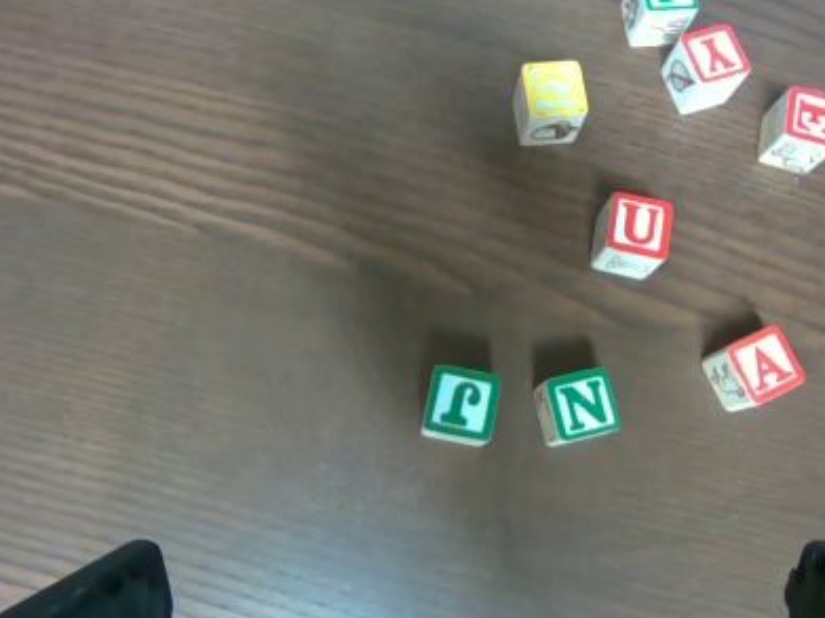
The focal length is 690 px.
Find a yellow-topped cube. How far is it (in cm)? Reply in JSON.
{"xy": [549, 100], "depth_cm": 34.5}
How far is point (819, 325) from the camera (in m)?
0.36
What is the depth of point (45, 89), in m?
0.35
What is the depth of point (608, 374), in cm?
31.3
